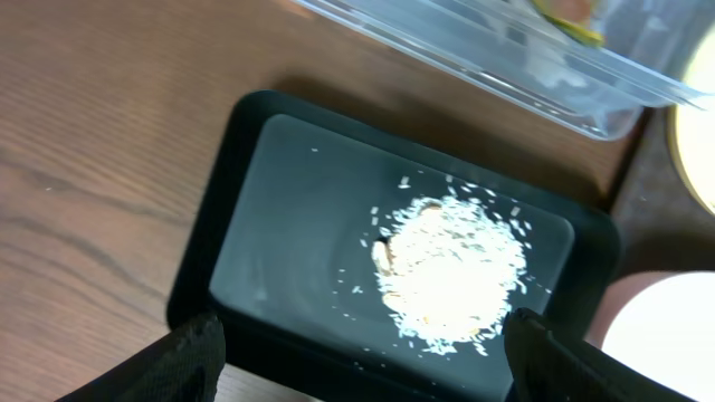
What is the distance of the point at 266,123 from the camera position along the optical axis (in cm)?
27.3

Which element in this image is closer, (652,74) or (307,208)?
(652,74)

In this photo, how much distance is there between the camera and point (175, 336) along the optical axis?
3.10 inches

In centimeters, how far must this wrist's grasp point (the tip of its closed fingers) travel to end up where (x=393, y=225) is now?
18.2

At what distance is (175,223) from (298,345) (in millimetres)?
138

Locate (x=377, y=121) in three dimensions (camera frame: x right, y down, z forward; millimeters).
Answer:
(13, -61, 274)

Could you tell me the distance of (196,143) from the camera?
0.926 ft

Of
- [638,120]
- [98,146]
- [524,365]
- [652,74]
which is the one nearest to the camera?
[524,365]

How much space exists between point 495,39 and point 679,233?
0.197 metres

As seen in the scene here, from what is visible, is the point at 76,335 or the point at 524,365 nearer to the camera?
the point at 524,365

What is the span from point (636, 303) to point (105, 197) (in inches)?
16.25

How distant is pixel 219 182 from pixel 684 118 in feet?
1.078

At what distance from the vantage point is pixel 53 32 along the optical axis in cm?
28.2

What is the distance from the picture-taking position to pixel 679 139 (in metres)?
0.254

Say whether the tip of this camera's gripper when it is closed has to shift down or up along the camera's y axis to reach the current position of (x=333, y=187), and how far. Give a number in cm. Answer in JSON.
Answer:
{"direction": "up", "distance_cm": 4.5}

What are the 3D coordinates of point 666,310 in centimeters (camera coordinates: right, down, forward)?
(21.9, 7.8, 25.7)

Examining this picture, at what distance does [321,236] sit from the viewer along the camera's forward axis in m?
0.279

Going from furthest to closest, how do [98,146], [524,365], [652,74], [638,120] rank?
[98,146]
[638,120]
[652,74]
[524,365]

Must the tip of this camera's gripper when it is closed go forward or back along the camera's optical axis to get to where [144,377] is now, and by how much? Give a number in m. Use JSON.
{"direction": "back", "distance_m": 0.030}

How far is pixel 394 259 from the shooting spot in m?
0.275

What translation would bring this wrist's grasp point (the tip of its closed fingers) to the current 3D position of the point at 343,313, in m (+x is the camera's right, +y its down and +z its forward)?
(-0.012, 0.053, 0.187)

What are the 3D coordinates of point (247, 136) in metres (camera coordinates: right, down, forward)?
(-0.082, -0.047, 0.262)

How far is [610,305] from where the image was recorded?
258mm

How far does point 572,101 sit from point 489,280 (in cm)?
14.2

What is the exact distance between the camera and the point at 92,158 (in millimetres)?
287

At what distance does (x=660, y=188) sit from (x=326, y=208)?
0.808ft

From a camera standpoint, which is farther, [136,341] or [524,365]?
[136,341]
